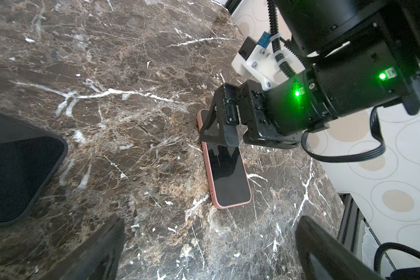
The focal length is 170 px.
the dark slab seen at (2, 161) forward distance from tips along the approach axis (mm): 55
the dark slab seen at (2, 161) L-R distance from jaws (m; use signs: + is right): -0.16
